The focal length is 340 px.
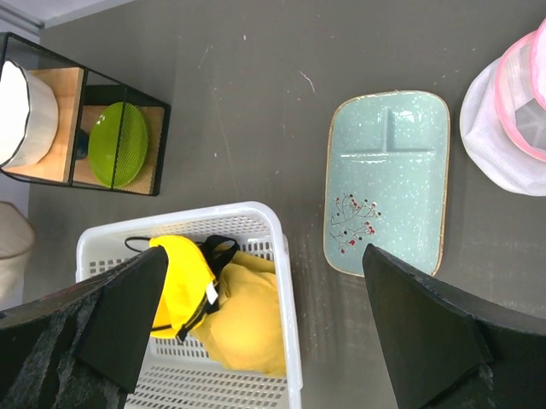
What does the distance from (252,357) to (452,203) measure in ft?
1.05

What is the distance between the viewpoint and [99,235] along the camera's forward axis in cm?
49.5

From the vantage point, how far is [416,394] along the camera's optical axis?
96 mm

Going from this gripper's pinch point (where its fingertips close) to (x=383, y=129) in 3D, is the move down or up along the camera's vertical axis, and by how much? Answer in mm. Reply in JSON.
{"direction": "up", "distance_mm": 115}

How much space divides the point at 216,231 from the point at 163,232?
77 millimetres

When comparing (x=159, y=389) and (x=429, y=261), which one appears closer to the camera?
(x=429, y=261)

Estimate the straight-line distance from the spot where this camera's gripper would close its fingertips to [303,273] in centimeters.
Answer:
32.1

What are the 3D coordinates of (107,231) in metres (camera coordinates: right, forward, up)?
(-0.240, 0.484, -0.035)

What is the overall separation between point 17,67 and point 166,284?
1.130 ft

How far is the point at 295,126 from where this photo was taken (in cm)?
47.2

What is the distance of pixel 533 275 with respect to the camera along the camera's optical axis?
0.34 metres

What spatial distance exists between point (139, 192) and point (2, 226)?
23.9cm

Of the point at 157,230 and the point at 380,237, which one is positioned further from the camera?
the point at 157,230

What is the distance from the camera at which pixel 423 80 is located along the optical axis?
1.310 feet

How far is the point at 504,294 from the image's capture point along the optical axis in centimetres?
35.4

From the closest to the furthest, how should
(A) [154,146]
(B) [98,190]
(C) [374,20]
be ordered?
(C) [374,20] → (A) [154,146] → (B) [98,190]

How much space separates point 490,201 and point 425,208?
6.8cm

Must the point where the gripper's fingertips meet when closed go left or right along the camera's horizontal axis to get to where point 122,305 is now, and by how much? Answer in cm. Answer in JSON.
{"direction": "left", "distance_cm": 4.4}

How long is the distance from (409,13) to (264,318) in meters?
0.43

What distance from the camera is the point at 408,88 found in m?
0.41

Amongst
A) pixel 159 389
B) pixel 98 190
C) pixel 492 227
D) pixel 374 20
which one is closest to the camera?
pixel 492 227

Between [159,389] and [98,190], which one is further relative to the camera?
[98,190]

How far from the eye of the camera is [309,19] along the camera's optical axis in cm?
46.9

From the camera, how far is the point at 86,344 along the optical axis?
8.5 cm

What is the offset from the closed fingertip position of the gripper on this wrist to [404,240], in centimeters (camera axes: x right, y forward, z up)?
(15.8, 24.0, -1.9)

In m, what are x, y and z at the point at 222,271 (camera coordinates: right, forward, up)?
(-0.071, 0.467, -0.090)

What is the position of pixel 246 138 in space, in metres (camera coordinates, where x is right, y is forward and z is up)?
(-0.039, 0.507, 0.104)
